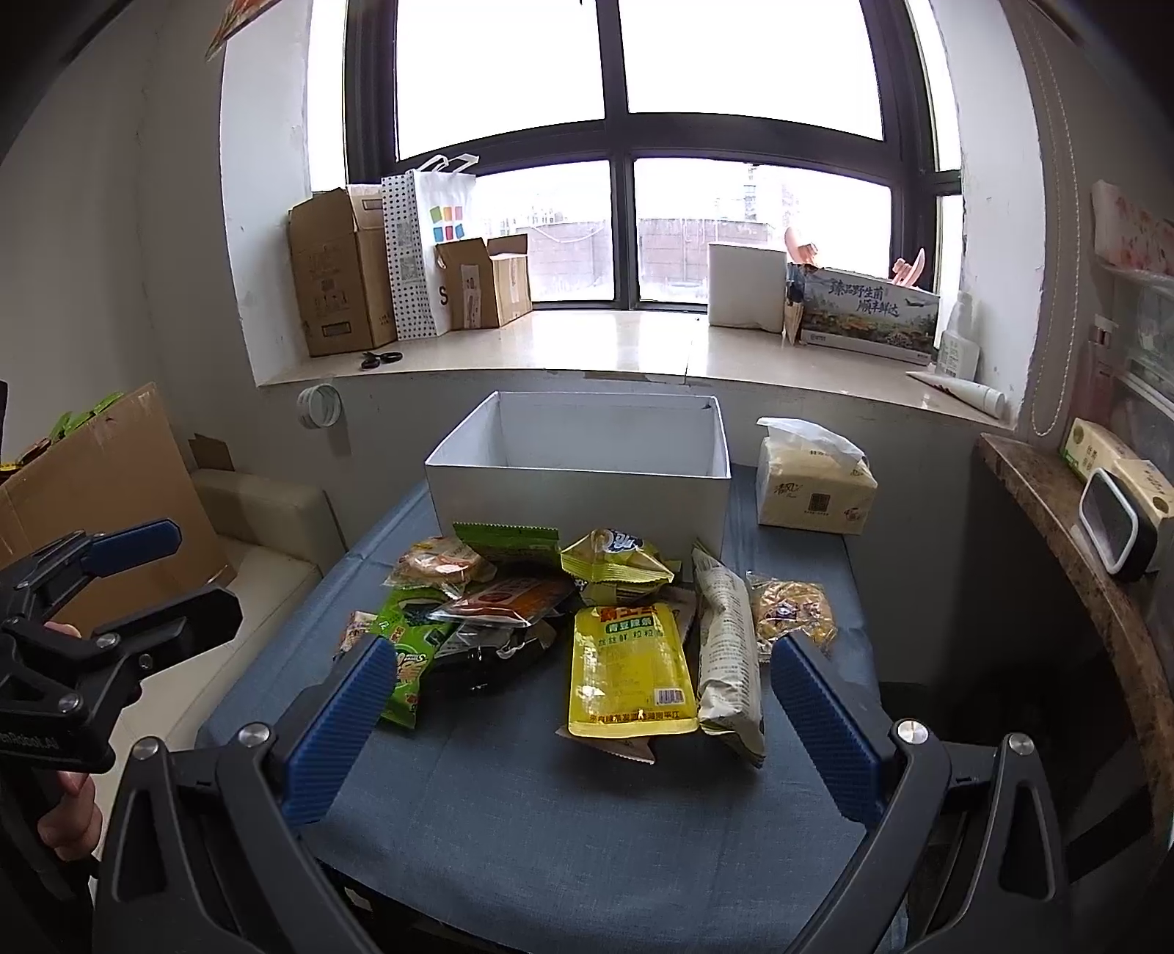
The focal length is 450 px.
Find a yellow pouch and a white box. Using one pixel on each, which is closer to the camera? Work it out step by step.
Yellow pouch: pixel (629, 674), depth: about 30.9 cm
White box: pixel (646, 494), depth: about 39.6 cm
Depths: 30.9 < 39.6
Closer: yellow pouch
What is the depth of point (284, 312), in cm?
84.3
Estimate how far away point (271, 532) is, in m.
0.921
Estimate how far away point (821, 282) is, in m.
0.688
